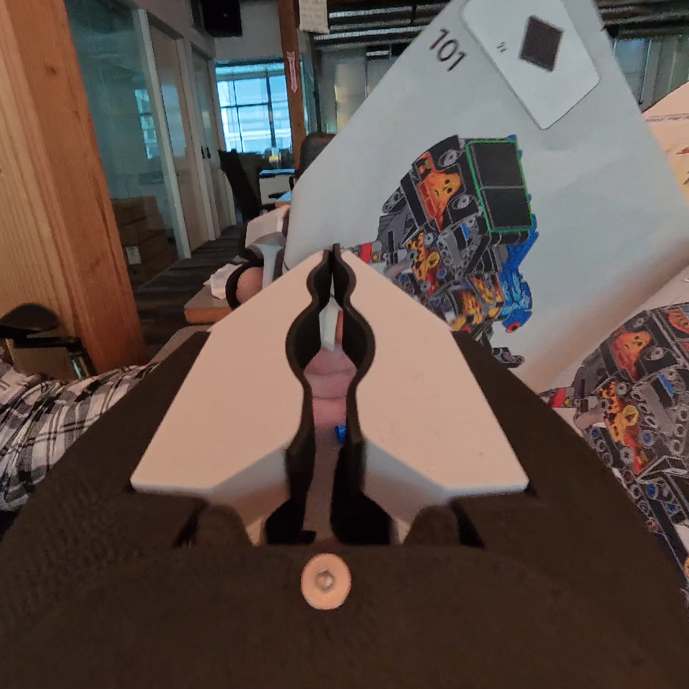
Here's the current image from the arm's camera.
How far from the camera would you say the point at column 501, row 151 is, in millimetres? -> 146
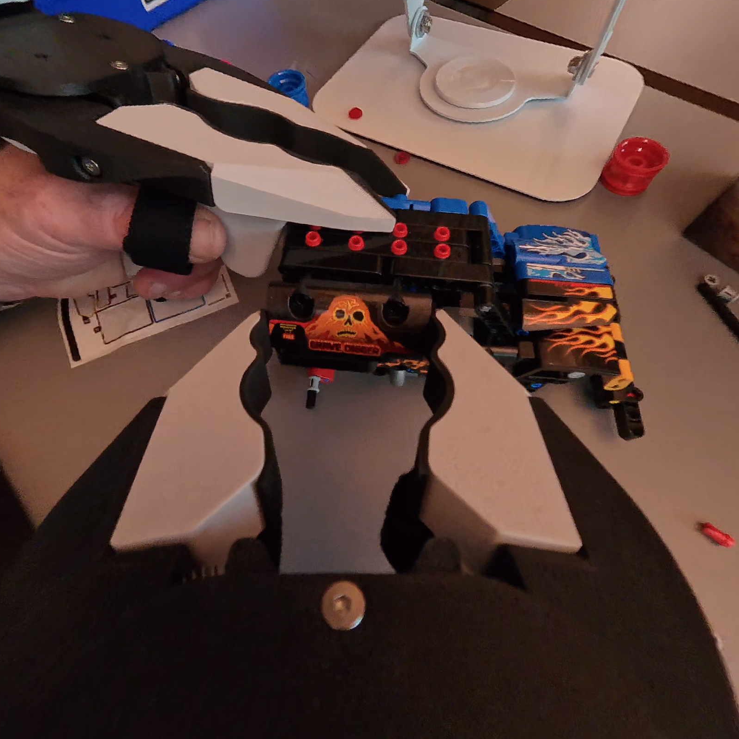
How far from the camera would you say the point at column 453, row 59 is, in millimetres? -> 301
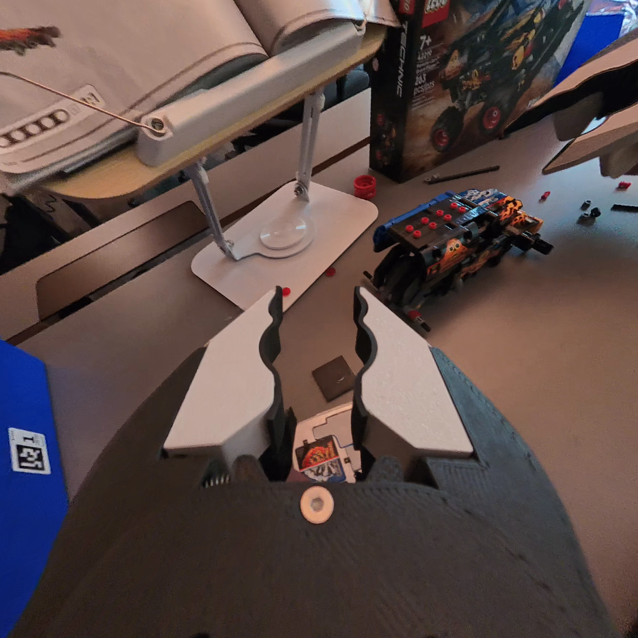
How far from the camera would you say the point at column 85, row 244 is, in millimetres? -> 427
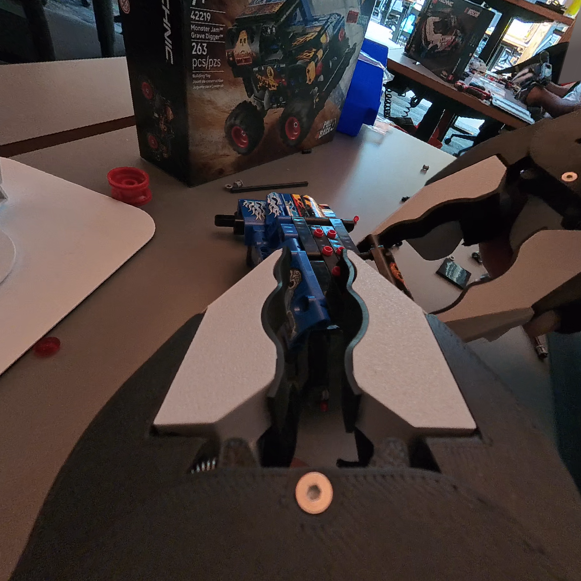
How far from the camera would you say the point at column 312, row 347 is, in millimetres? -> 131
